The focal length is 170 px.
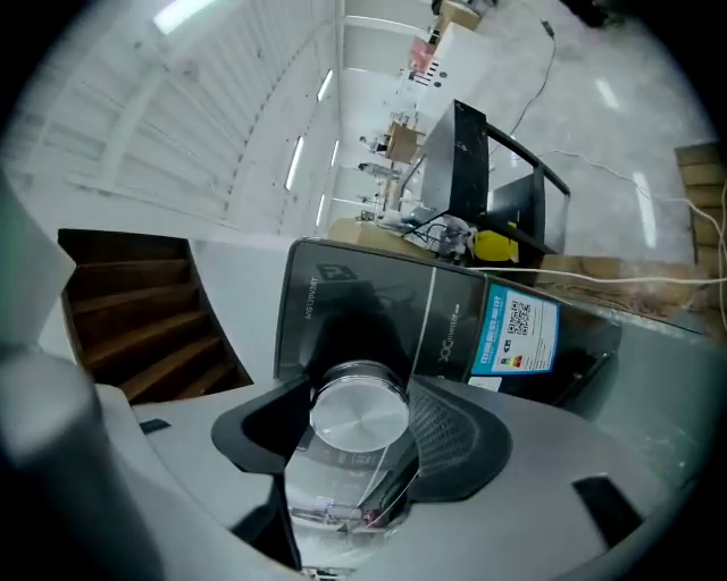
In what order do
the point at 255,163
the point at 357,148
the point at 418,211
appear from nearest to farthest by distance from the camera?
the point at 418,211, the point at 255,163, the point at 357,148

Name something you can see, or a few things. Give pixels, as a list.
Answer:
- silver dial (359,414)
- blue label (517,329)

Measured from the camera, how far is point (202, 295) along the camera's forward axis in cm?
129.3

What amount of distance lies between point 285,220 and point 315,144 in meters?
2.07

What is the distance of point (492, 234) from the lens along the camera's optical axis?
0.85 meters

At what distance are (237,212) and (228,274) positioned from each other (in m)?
1.05

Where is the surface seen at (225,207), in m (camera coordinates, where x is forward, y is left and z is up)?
(1.782, 1.813, 1.117)

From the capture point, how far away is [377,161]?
492.2cm

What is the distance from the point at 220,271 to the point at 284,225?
2690 millimetres

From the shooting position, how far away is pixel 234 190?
1.81m

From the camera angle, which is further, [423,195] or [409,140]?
[409,140]

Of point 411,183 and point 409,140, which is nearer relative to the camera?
point 411,183

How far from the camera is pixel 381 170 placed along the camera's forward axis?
4.66 m

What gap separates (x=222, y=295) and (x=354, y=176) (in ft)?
19.49

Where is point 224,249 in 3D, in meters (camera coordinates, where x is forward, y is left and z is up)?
(1.383, 1.343, 0.410)

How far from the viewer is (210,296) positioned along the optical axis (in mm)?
1359

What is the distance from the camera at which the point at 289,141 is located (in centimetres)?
263.1

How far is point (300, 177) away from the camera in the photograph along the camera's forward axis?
3.43 metres
